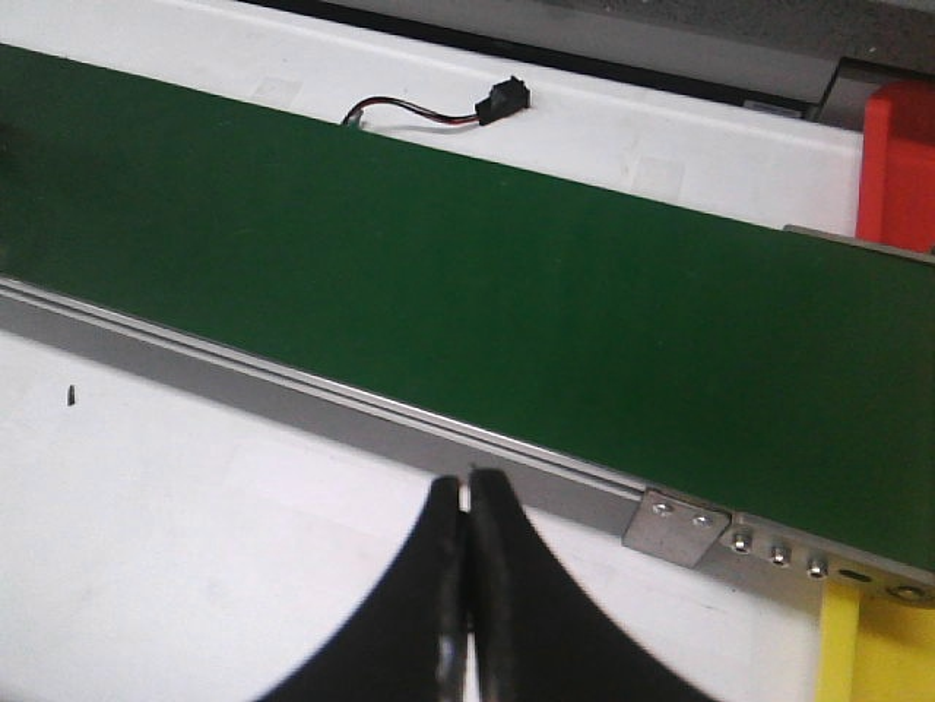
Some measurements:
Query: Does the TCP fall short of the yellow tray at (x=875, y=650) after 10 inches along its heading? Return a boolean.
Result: false
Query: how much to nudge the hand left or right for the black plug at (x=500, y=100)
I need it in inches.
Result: Close to 0.8 inches right.
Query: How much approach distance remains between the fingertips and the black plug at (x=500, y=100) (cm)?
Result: It's 42.4 centimetres.
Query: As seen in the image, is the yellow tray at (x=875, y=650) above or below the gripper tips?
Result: The yellow tray at (x=875, y=650) appears below the gripper tips in the image.
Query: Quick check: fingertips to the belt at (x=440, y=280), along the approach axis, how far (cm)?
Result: Estimated 23.2 centimetres.
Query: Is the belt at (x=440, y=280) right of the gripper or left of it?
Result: I'd say left.
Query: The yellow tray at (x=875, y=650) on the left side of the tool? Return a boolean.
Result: false
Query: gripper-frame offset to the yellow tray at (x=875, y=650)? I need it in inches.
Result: It's 6.8 inches right, 6.5 inches down and 5.8 inches forward in the gripper's frame.
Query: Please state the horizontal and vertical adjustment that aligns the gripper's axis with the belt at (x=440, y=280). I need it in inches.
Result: The in-plane displacement from the gripper axis to the belt at (x=440, y=280) amounts to 0.6 inches left and 1.0 inches down.
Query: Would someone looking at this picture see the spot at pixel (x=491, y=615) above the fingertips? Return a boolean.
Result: False.
